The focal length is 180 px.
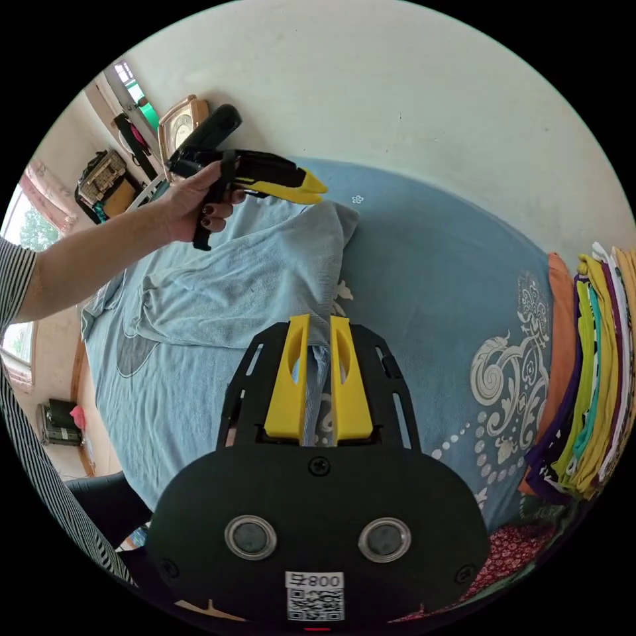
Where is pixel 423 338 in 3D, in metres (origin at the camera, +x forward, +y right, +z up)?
(0.237, 0.146, -0.022)

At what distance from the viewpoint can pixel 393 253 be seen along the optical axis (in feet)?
0.916

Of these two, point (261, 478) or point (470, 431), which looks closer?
point (261, 478)

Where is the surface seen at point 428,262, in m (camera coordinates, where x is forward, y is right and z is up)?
(0.264, 0.180, 0.100)

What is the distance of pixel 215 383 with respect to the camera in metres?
0.274

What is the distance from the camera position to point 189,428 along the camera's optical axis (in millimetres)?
258

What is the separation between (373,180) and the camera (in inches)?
13.14

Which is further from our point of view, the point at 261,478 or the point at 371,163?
the point at 371,163

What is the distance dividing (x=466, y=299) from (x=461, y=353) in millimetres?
88

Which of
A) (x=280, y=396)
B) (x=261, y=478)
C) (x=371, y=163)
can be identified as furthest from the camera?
(x=371, y=163)

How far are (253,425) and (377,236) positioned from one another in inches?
12.77

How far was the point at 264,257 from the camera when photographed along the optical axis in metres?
0.317

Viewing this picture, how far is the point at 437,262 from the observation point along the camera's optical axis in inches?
10.28

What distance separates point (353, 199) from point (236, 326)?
0.333 meters

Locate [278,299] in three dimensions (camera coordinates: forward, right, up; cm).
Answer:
(28.1, -6.4, 3.7)

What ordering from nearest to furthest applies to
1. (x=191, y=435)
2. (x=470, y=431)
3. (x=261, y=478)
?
1. (x=261, y=478)
2. (x=470, y=431)
3. (x=191, y=435)

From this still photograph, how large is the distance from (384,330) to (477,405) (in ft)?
0.607

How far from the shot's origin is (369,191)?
1.065ft

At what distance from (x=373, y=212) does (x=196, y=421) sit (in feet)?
1.668

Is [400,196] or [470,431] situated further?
[400,196]

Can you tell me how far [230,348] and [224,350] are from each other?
0.013 meters

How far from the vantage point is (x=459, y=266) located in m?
0.252

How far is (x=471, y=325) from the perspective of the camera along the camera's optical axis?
0.226 metres
